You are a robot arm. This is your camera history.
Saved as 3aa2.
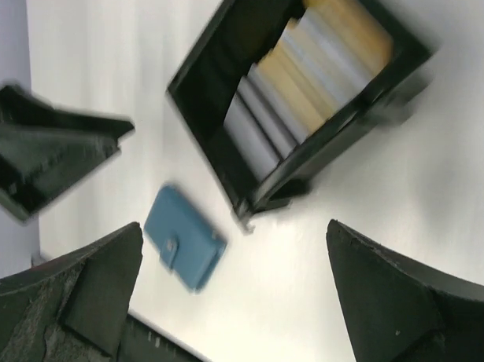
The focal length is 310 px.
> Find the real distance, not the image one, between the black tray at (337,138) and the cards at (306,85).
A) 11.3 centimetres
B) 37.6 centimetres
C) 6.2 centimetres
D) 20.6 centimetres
C
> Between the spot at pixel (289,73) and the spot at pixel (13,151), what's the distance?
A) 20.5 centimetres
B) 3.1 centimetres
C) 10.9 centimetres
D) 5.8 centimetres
A
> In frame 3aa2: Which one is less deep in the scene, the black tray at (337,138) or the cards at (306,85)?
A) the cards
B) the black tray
B
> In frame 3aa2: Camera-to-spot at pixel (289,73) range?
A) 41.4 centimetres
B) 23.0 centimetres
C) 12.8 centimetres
B
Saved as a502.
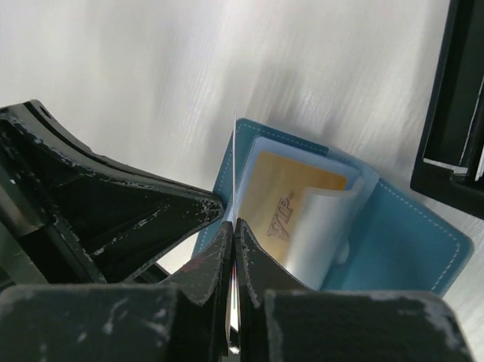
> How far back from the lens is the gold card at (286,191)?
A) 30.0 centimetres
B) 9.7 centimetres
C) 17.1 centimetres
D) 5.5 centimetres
C
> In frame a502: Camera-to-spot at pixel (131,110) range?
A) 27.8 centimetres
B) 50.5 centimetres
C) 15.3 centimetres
A
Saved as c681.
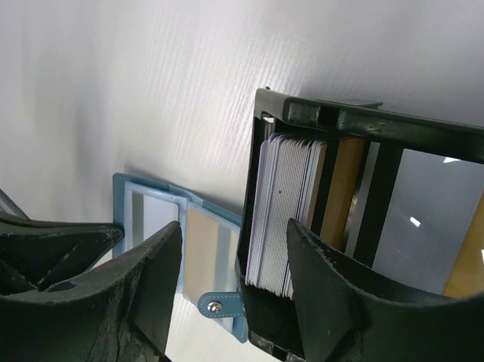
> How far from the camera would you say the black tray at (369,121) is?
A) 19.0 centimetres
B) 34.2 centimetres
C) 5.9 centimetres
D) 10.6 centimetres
D
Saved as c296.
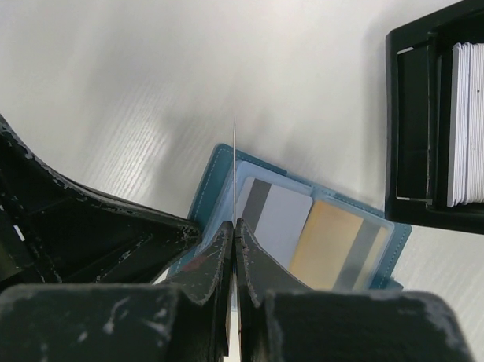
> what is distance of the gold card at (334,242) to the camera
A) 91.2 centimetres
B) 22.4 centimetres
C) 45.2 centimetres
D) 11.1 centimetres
B
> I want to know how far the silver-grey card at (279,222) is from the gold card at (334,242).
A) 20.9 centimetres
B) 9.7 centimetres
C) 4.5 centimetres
C
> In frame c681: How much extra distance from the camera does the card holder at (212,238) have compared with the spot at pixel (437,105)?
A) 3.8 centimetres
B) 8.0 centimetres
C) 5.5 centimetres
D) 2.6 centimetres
B
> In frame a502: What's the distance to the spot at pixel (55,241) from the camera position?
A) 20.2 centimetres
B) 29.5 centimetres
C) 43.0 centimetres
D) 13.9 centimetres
D
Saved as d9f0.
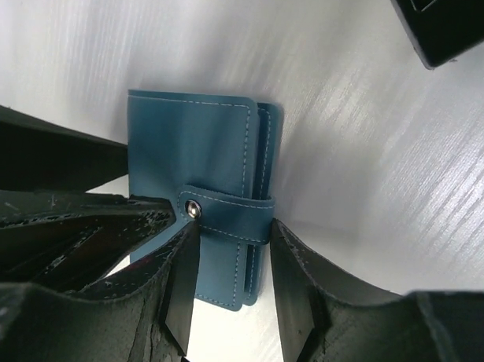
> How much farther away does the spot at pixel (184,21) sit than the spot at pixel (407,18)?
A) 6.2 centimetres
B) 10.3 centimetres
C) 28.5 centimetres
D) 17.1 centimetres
A
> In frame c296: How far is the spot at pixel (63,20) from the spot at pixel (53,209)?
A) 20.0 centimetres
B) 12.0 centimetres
A
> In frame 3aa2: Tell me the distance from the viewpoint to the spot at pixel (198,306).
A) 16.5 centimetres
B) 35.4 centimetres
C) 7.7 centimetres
B
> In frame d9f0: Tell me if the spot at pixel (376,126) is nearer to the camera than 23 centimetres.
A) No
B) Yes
B
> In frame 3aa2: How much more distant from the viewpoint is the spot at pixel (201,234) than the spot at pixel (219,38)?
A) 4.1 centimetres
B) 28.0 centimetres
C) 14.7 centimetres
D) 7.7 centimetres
D
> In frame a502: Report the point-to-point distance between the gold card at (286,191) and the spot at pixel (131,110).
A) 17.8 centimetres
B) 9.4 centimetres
A
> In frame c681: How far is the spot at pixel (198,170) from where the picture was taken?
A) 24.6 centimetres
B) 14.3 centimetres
A
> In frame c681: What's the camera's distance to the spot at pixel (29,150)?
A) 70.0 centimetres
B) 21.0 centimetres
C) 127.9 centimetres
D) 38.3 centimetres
D
